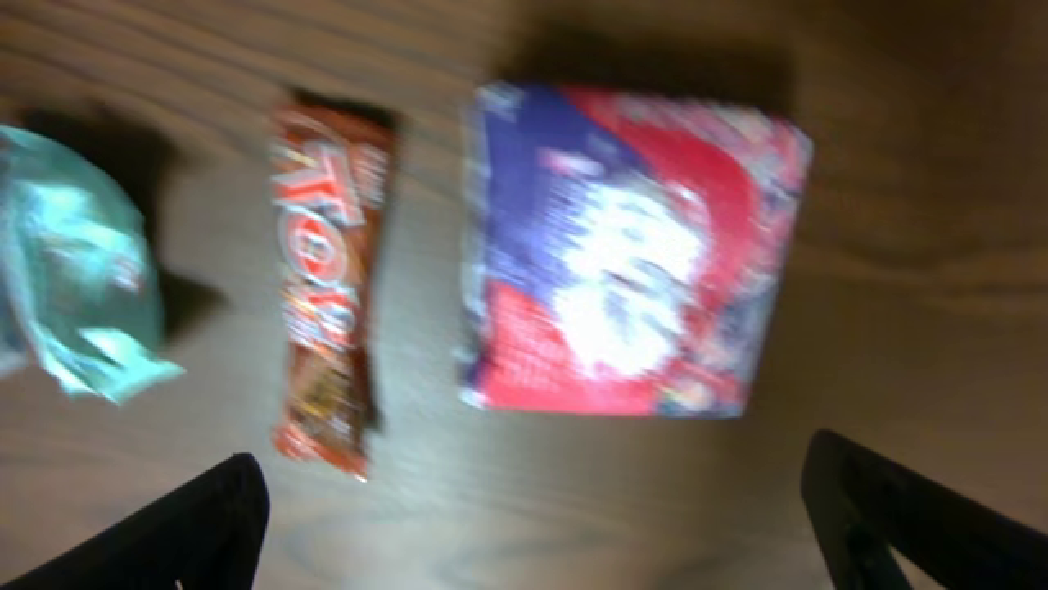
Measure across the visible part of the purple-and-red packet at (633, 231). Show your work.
Actual span ~ 12.8 cm
Edges: (624, 415), (641, 96)
Span in pixels = sqrt((641 - 624)**2 + (415 - 96)**2) = 319 px
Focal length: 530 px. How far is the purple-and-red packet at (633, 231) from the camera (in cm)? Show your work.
Depth = focal length * actual span / span in pixels = 530 * 12.8 / 319 = 21.3 cm
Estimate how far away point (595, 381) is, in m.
0.220
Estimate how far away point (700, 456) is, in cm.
30.8
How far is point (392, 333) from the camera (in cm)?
27.3
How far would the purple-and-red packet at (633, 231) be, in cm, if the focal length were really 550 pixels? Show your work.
Depth = focal length * actual span / span in pixels = 550 * 12.8 / 319 = 22.1 cm
